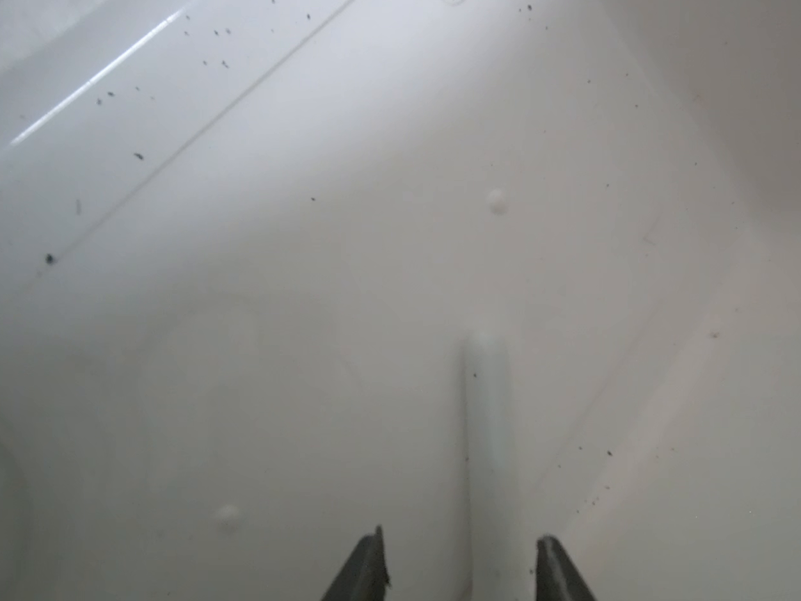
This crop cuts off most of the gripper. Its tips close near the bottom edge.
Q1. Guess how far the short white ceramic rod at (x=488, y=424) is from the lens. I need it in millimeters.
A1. Looks like 133 mm.

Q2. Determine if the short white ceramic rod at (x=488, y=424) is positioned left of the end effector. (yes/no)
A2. no

